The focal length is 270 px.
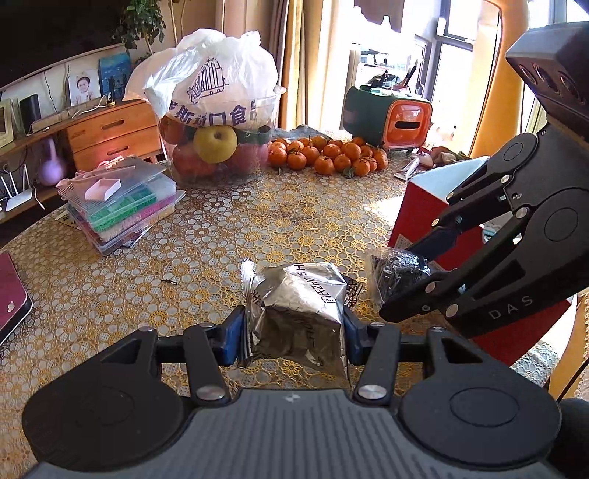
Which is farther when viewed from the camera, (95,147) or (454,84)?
(454,84)

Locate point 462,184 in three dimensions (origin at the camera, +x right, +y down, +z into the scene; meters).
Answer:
(0.123, -0.043, 0.167)

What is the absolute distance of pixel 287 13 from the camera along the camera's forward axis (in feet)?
3.411

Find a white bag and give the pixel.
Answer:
[217, 122]

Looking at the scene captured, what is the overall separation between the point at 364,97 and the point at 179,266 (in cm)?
51.3

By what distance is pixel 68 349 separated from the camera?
0.191 meters

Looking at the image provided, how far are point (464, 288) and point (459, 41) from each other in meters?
2.876

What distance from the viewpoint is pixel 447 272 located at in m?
0.124

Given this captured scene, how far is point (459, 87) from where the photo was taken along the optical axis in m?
1.965

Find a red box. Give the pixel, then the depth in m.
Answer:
(423, 221), 0.254 m

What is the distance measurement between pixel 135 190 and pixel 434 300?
358 mm

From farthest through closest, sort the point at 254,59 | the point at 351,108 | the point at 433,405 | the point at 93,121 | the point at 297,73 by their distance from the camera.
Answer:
the point at 297,73
the point at 93,121
the point at 351,108
the point at 254,59
the point at 433,405

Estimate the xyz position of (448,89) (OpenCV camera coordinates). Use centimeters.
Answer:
(155.7, -154.7, 209.2)

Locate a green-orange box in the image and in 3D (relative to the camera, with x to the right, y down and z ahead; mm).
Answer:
(387, 118), at (199, -263, 507)

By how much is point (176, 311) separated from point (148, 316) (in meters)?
0.029

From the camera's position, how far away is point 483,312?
88mm

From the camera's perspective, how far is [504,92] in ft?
1.812

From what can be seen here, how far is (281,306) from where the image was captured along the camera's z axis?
0.397 ft

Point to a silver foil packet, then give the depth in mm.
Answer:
(300,306), 121 mm

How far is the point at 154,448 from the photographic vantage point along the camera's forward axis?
0.038m

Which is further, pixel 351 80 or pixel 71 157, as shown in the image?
pixel 351 80
